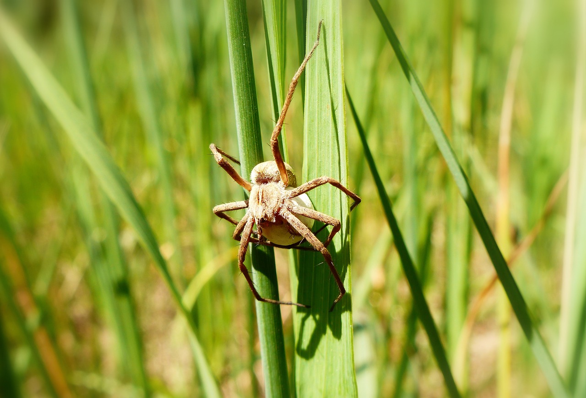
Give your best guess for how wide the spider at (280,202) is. 0.020 meters
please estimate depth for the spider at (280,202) 0.068 meters
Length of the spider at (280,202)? 0.038 meters
